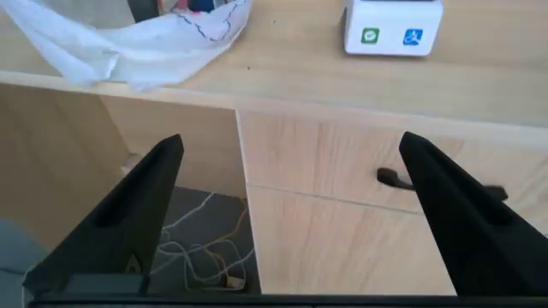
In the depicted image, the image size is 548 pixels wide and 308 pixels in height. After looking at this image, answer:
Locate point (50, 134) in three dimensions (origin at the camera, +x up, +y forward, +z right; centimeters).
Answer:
(5.3, 87.6, -70.1)

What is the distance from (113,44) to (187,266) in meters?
1.011

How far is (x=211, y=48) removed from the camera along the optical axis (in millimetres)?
320

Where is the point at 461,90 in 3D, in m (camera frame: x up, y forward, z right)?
(0.067, 0.300, 0.205)

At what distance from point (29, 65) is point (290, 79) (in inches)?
12.97

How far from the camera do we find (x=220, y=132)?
1057 millimetres

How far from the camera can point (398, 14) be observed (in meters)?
0.300

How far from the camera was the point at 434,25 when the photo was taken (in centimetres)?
30.4

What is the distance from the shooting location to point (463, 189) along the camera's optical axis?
0.089 meters

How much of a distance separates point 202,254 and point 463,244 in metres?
1.166

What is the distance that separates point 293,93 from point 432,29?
6.75 inches

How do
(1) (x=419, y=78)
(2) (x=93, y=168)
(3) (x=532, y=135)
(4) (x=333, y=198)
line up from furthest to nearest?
(2) (x=93, y=168) > (4) (x=333, y=198) > (1) (x=419, y=78) > (3) (x=532, y=135)

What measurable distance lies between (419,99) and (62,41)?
1.192 ft

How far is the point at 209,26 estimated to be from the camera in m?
0.326

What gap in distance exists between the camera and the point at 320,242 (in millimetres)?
522

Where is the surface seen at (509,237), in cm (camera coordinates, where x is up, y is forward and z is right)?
(-2.2, 7.1, 6.1)

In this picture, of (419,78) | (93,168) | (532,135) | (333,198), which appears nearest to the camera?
(532,135)

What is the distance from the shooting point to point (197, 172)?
50.79 inches

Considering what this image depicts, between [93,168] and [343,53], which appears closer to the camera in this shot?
[343,53]

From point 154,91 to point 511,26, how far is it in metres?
0.488

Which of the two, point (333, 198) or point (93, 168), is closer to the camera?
point (333, 198)

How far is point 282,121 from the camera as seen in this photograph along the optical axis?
297 mm

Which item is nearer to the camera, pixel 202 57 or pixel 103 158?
pixel 202 57
